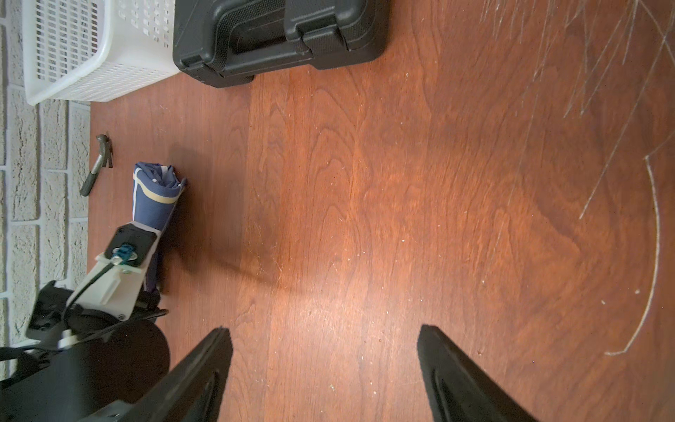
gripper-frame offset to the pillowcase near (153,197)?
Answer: 9.2 inches to the left, 1.6 inches down and 8.7 inches forward.
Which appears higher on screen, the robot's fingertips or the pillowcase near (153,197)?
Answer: The pillowcase near (153,197).
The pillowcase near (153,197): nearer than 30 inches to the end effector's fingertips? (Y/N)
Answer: Y.
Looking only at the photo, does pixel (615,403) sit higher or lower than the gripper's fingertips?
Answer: Lower.
